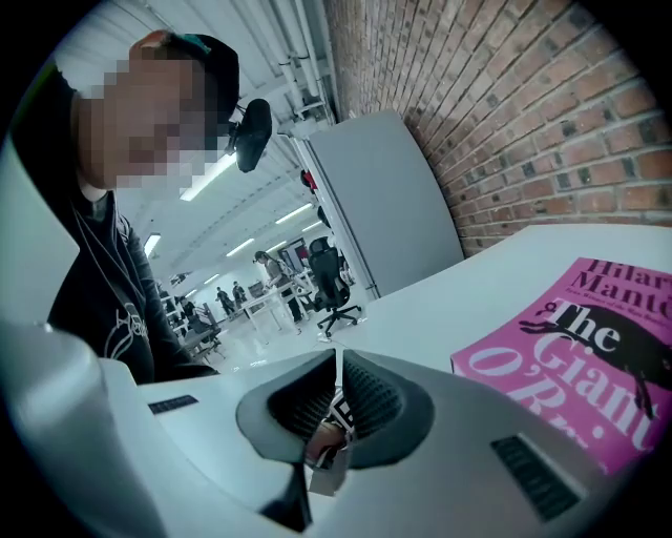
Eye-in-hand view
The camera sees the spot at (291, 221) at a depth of three hundred sixty-five centimetres.
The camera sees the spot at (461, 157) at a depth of fifty-one centimetres.
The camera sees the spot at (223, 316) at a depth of three hundred ninety-three centimetres.
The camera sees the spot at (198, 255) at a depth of three hundred sixty-one centimetres.
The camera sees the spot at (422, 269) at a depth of seventy-seven centimetres.
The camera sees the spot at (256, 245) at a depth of three hundred seventy-one centimetres.
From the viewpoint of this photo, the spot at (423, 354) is eighteen centimetres away.
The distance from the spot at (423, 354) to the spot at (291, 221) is three hundred eighty-eight centimetres.
